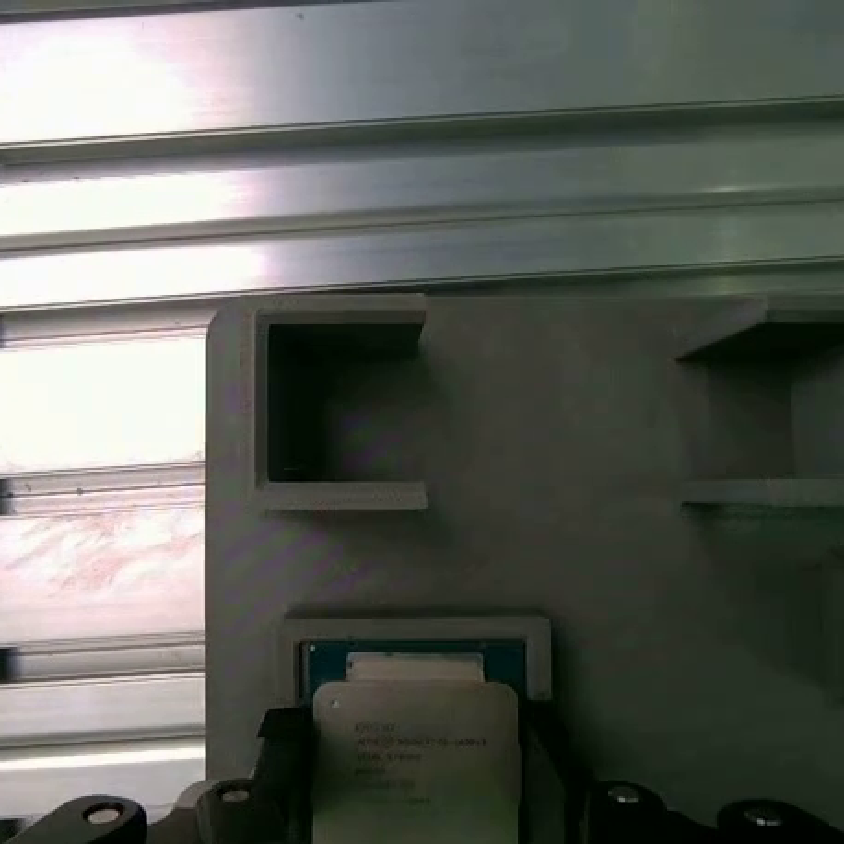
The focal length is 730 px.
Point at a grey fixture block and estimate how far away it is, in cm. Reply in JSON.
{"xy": [820, 395], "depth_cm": 15.6}
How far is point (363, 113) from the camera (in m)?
0.177
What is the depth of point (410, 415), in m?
0.169
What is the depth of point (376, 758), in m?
0.148
